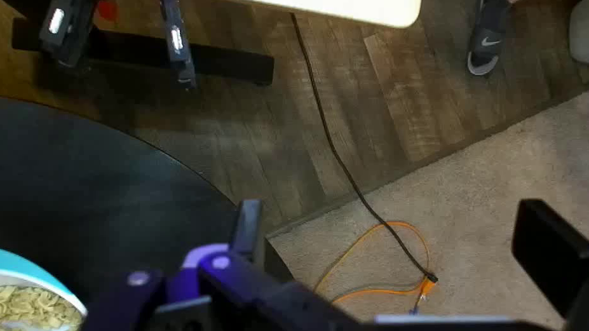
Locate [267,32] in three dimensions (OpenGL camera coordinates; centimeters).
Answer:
(-8.4, 41.2, -145.2)

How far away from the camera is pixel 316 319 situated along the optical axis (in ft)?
0.287

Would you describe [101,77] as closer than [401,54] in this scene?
Yes

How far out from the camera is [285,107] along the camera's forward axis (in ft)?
4.860

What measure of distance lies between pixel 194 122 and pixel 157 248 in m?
0.816

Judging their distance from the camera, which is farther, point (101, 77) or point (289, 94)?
point (289, 94)

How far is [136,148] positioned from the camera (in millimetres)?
641

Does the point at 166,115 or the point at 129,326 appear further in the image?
the point at 166,115

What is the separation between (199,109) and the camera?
1420mm

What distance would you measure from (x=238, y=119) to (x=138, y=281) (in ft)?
4.463

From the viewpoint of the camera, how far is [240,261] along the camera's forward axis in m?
0.117

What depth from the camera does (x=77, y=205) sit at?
62.4 centimetres

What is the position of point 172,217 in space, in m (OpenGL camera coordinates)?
(-0.170, -0.073, -0.653)

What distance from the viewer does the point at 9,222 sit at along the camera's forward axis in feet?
1.984

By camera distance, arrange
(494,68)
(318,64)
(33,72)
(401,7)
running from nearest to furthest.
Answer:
1. (401,7)
2. (33,72)
3. (318,64)
4. (494,68)

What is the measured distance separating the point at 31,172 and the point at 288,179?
3.098 ft

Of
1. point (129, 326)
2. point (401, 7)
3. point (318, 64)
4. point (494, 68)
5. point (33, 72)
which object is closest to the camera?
point (129, 326)

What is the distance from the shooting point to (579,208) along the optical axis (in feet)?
5.823

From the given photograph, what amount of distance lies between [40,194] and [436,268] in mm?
1362

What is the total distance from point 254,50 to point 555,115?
1.164 m

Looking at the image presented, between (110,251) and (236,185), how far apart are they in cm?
83.1

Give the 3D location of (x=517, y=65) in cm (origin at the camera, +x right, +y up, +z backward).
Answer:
(81.6, 36.8, -169.8)

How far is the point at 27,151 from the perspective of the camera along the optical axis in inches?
23.95
